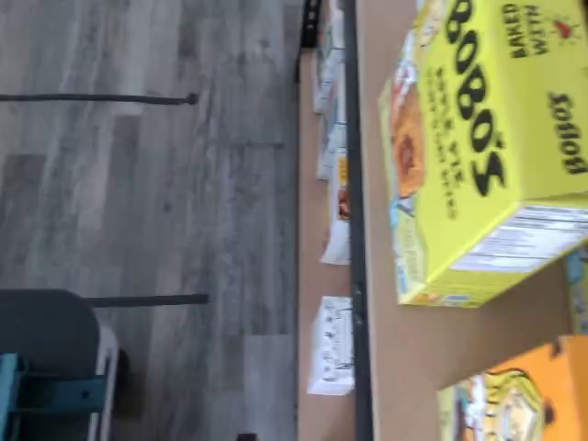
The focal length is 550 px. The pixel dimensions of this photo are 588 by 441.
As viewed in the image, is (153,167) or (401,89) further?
(153,167)

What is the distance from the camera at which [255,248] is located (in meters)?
1.101

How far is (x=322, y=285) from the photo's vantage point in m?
0.990

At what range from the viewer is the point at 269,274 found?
3.548 feet

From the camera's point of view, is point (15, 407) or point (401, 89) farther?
point (15, 407)

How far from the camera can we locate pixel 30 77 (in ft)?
4.106

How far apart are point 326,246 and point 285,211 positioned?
0.703 feet

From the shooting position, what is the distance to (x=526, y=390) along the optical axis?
0.689 feet

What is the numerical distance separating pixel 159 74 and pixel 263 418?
786 millimetres

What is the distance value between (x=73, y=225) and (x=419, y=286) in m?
0.952

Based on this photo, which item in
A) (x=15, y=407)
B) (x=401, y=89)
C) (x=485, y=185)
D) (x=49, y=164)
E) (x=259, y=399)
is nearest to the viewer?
(x=485, y=185)

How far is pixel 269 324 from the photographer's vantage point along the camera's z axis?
1.041 metres

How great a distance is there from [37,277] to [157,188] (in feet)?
0.930

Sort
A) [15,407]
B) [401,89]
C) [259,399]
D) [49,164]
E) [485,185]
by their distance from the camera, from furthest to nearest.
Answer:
[49,164] > [259,399] > [15,407] > [401,89] > [485,185]

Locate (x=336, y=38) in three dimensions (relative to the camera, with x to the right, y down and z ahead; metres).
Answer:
(0.060, -0.329, 0.952)

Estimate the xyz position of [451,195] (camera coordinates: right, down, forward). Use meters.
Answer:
(0.072, -0.017, 0.265)

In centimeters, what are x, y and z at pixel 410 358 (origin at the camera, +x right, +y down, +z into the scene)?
(6.5, 7.7, 33.3)

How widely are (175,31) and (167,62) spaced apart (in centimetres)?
9.2

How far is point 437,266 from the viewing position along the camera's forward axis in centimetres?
28.3

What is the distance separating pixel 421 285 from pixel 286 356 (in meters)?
0.745

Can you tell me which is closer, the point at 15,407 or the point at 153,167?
the point at 15,407

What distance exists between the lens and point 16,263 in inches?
42.17

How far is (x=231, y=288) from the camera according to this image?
106.6cm
